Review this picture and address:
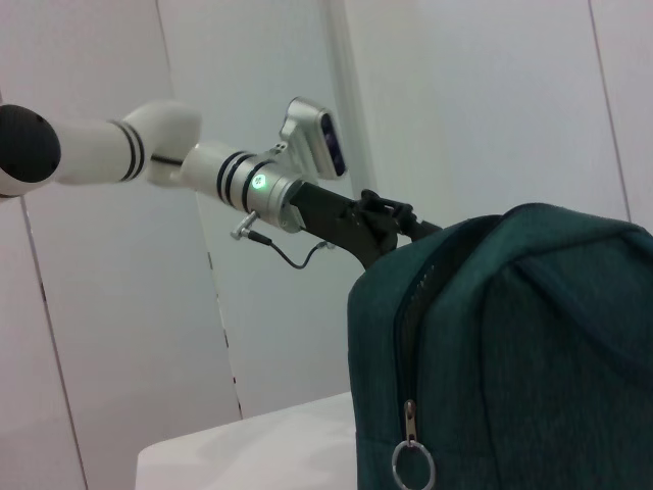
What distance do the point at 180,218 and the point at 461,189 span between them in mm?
726

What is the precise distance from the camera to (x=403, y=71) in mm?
1082

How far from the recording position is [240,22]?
138.9 cm

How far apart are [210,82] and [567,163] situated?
907 millimetres

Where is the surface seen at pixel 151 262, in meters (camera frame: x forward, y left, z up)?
(1.425, 0.418, -0.037)

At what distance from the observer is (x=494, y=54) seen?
826 mm

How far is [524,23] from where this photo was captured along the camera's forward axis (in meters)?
0.757

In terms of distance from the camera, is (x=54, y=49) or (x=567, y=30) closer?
(x=567, y=30)

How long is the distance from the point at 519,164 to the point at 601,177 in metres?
0.142

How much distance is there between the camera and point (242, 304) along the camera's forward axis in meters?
1.435

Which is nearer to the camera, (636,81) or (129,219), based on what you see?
(636,81)

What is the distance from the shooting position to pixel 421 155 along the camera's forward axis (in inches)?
42.48

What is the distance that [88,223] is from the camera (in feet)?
4.636

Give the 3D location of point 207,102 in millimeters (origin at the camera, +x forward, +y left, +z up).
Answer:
(1406, 285, 327)

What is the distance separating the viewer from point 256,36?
1390 mm

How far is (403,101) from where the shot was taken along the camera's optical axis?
1106 millimetres

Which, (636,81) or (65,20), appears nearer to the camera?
(636,81)

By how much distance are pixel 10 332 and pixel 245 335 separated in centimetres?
50.2

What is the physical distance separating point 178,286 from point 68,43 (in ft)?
1.946

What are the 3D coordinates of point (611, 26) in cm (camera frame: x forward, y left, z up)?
(63.8, -28.4, 22.6)

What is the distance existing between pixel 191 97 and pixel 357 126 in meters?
0.386
